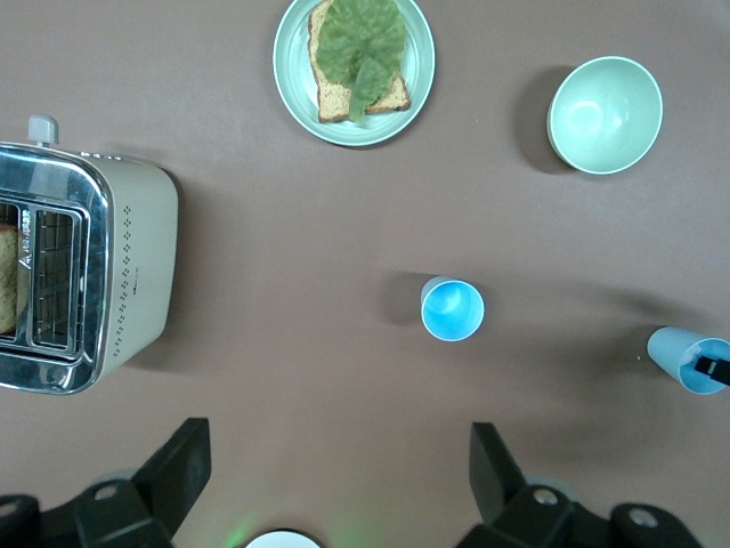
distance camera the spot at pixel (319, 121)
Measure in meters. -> 0.567 m
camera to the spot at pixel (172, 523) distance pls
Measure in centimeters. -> 12.4 cm
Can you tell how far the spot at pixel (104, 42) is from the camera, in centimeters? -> 55.6 cm
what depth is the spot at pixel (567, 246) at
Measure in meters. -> 0.612 m
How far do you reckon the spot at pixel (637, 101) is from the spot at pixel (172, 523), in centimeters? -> 64.4 cm
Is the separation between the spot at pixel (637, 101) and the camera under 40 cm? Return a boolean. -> false
